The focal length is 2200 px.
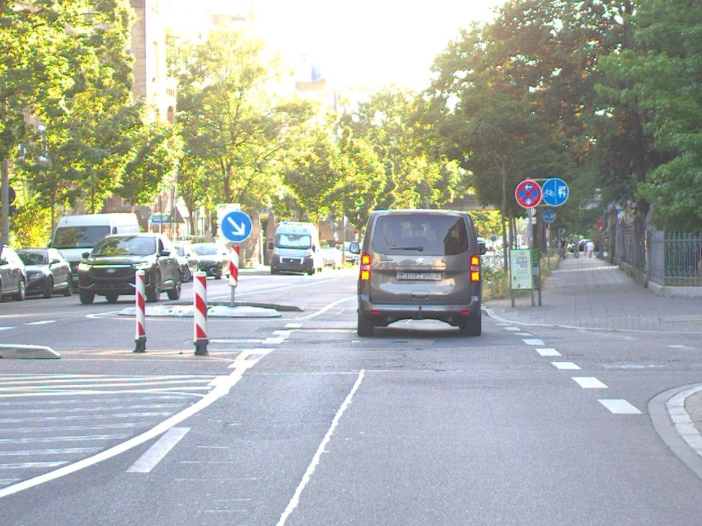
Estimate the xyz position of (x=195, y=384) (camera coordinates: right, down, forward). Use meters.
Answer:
(-1.48, 1.16, 21.22)

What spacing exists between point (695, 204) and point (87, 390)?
31.8 meters

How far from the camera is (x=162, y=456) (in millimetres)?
14623

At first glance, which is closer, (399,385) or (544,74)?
(399,385)

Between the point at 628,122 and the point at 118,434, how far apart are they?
147 feet

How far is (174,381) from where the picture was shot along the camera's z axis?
21405mm

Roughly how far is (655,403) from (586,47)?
4768 cm

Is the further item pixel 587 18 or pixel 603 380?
pixel 587 18

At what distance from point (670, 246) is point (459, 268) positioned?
23.8 metres

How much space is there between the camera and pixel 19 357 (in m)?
26.1

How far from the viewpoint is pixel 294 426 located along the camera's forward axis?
1684cm

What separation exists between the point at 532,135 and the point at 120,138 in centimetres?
1786

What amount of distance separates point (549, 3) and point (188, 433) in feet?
164

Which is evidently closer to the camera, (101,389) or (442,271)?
(101,389)

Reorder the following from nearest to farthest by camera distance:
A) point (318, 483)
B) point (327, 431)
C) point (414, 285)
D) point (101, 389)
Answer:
point (318, 483) → point (327, 431) → point (101, 389) → point (414, 285)

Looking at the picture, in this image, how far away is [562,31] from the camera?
63.1 metres

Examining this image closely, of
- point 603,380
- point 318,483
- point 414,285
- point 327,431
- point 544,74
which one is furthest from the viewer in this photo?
point 544,74

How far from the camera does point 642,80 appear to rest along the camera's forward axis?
5958 cm

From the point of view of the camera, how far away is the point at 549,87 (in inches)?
2720

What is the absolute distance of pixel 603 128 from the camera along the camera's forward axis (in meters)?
67.5

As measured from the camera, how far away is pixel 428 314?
32503mm

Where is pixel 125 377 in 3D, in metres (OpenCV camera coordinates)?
(-2.27, 1.15, 22.36)

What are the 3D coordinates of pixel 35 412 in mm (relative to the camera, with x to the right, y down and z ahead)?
(-2563, 1204, 17983)
